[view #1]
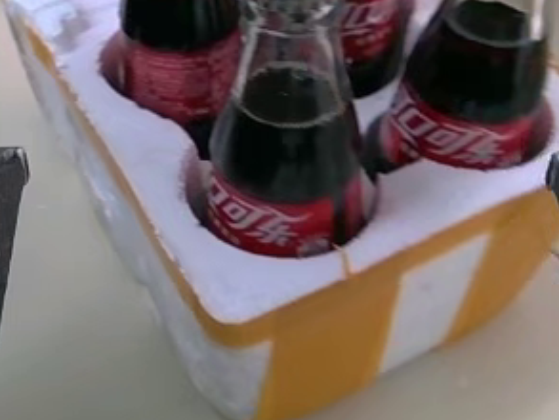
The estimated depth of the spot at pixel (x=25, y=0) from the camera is 304 millimetres.
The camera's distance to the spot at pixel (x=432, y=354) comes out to 326 millimetres.
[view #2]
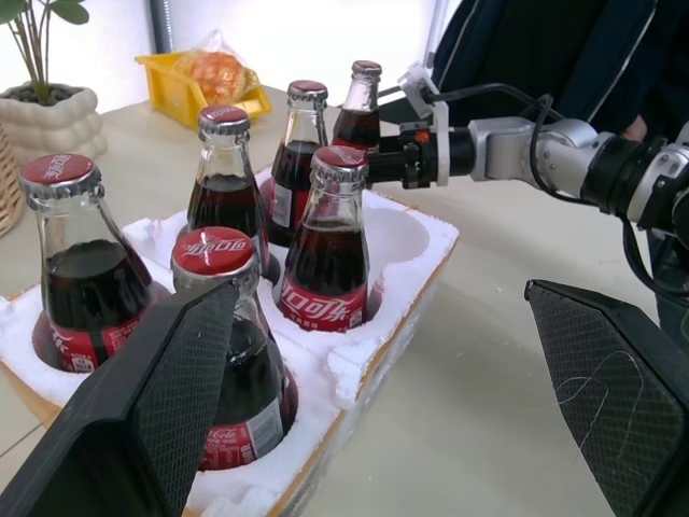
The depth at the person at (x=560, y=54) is 793 millimetres.
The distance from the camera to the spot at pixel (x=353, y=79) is 397 millimetres.
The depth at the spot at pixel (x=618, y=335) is 69 millimetres.
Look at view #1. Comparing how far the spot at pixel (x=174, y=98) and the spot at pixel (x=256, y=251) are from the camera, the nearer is the spot at pixel (x=256, y=251).
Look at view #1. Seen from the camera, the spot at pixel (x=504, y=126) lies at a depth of 251 millimetres.
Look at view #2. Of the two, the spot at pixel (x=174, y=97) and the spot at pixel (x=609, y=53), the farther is the spot at pixel (x=609, y=53).
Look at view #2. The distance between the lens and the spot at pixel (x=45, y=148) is 497 millimetres.
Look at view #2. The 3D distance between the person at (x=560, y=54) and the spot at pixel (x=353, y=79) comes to 603 millimetres.
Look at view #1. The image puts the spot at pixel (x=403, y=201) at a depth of 254 millimetres.
